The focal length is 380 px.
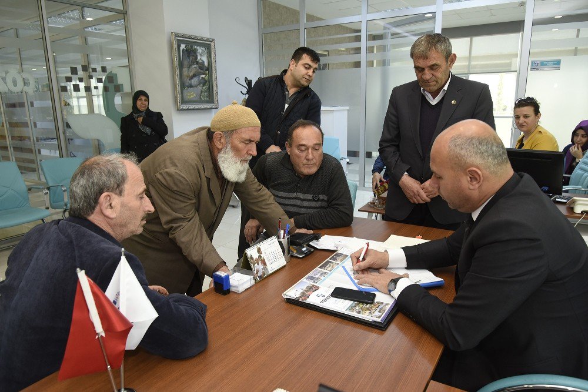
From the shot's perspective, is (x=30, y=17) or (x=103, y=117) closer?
(x=30, y=17)

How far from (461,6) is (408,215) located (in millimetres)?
4494

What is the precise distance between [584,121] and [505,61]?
2290 millimetres

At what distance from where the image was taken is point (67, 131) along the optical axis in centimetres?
519

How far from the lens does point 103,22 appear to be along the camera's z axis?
545 centimetres

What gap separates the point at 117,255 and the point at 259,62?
23.2 feet

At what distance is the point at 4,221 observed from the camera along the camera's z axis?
145 inches

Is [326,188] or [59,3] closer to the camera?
[326,188]

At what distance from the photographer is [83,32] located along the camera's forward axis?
523cm

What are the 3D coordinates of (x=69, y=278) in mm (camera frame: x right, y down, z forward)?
(-612, 226, 1033)

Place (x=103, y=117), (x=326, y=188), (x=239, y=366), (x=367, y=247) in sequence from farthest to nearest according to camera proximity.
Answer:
1. (x=103, y=117)
2. (x=326, y=188)
3. (x=367, y=247)
4. (x=239, y=366)

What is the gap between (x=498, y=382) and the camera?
104cm

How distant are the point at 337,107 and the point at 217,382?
613 cm

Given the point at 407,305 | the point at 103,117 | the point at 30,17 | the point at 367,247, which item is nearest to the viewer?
the point at 407,305

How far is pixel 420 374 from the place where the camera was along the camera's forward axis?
104 centimetres

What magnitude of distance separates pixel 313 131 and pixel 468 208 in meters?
1.26

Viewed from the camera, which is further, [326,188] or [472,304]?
[326,188]

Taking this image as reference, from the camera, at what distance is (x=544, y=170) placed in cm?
276

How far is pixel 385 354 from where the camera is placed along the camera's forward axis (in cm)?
113

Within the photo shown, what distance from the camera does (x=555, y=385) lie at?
38.7 inches

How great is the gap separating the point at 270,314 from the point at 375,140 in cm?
584

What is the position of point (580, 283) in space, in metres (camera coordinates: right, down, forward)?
(0.87, 0.27, 1.15)

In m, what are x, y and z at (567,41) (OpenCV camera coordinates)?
(3.73, -2.11, 5.18)
